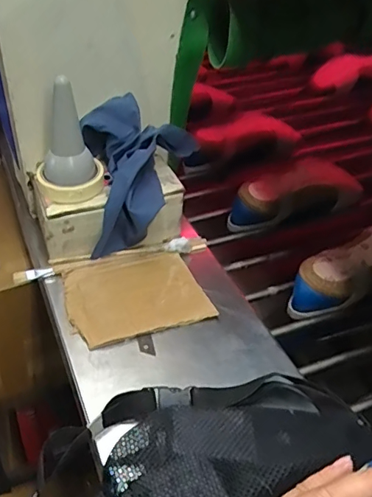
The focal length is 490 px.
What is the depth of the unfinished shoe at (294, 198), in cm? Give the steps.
Edges: (226, 222), (362, 186)
Physical size across the line of sight ≈ 23.5 cm
Apparent size = √((362 − 226)² + (222 − 186)²) = 141 px
Depth = focal length × physical size / apparent size = 490 × 23.5 / 141 = 81.7 cm
